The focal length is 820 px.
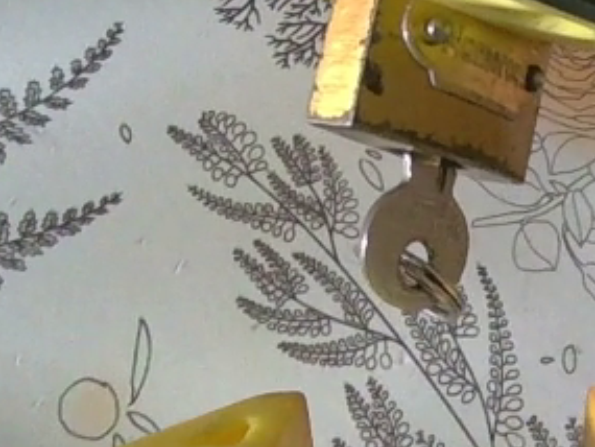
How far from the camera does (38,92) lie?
134 millimetres

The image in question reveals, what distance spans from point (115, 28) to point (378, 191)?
51 millimetres

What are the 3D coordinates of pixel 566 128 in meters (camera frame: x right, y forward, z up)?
(0.048, 0.141, 0.017)

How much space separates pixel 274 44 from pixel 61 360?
58mm

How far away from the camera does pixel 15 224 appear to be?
0.130 m

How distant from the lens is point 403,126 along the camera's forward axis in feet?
0.241

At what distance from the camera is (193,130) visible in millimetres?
135

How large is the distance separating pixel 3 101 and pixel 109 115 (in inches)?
0.62

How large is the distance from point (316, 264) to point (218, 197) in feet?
0.061

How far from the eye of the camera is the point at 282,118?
0.448 feet

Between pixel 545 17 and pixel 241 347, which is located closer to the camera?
pixel 545 17

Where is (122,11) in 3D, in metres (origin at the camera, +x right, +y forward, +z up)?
(-0.029, 0.138, 0.035)

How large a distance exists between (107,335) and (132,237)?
0.048 feet

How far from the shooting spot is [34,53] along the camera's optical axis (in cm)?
13.5

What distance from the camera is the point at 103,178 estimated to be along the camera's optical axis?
13.2 centimetres

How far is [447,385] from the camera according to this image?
13.1 cm

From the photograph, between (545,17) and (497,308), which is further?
(497,308)

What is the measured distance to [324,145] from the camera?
13.6cm

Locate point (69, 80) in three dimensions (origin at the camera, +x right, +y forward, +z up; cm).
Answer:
(-3.6, 13.5, 2.3)
